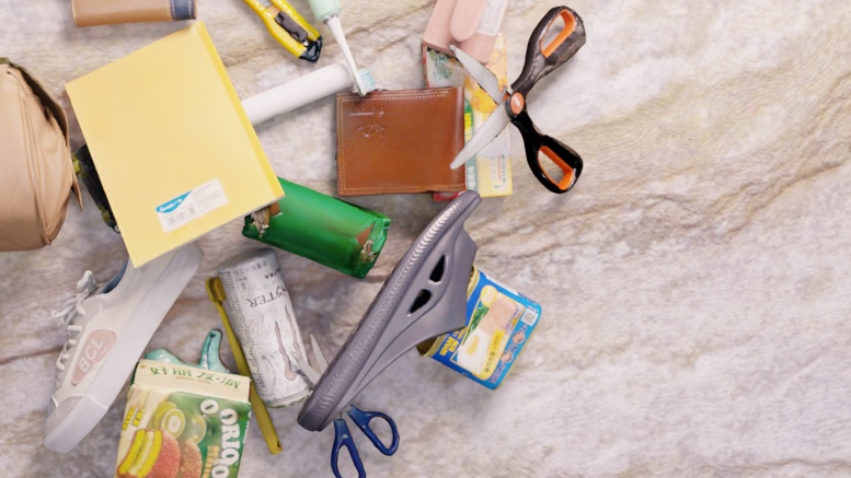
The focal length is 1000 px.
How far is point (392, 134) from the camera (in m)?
0.93
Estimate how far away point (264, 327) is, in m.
0.94
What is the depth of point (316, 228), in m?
0.89
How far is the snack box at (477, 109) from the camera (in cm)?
96.2
